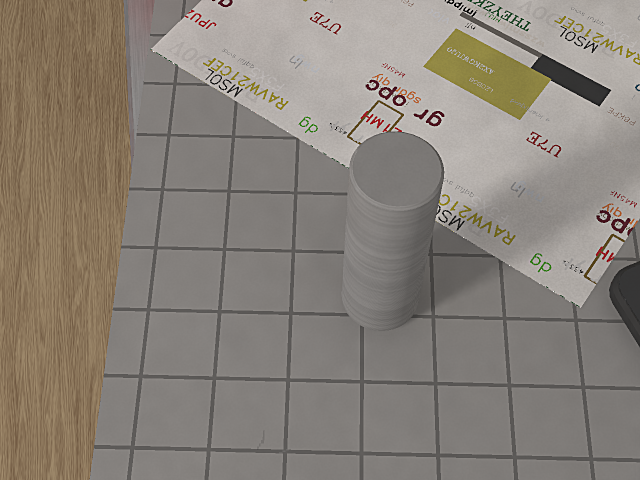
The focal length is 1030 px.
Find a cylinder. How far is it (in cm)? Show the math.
Position in the image: (389, 227)
Edge pixels: (346, 227), (431, 234)
Size in pixels = √((431 − 346)² + (234 − 227)²) = 85 px
Physical size ≈ 2.7 cm
Depth = focal length × physical size ÷ size in pixels = 1030 × 2.7 ÷ 85 = 32.7 cm
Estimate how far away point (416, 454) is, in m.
0.356
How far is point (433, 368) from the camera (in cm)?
37.2
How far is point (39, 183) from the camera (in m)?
1.450
